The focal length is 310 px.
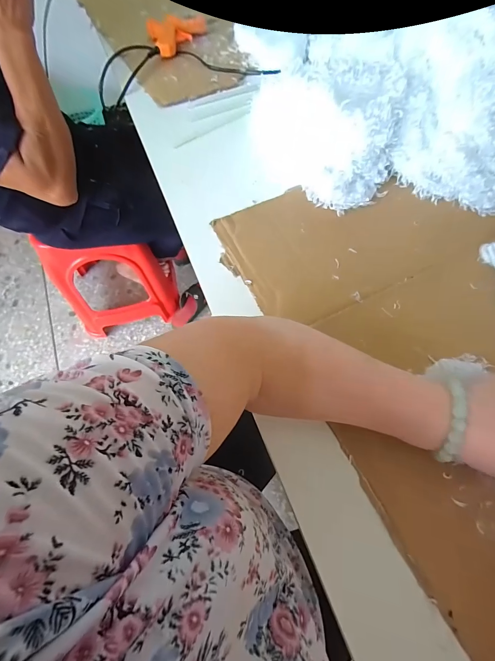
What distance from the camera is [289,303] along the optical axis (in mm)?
354

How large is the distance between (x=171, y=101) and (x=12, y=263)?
138.8cm

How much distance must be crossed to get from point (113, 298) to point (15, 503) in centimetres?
136.9

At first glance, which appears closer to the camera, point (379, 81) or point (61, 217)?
point (379, 81)

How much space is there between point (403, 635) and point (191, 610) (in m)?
0.223

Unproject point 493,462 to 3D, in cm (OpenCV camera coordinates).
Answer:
(18.5, 10.0, 23.3)

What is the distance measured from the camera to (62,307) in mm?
1347

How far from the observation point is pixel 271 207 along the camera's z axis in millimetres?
424

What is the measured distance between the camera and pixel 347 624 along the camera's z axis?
26.4 cm

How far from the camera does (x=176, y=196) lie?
44.6cm

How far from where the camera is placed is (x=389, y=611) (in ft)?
0.835

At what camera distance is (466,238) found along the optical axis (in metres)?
0.403

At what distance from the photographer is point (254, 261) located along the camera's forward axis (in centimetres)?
38.2

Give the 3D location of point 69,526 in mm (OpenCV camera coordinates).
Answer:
(-59, 65, 103)

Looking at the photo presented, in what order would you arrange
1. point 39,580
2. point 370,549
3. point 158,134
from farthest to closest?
1. point 158,134
2. point 370,549
3. point 39,580

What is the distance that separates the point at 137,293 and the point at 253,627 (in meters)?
1.351

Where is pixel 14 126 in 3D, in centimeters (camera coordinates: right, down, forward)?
(-37.2, -32.5, 49.3)

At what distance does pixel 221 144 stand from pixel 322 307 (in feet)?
1.078

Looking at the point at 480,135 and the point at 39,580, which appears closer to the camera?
the point at 39,580

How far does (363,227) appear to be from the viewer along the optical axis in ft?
1.332

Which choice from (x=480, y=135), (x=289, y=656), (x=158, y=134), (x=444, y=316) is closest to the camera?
(x=289, y=656)

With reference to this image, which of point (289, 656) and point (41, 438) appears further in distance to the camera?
point (289, 656)

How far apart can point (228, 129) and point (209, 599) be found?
57.7 cm
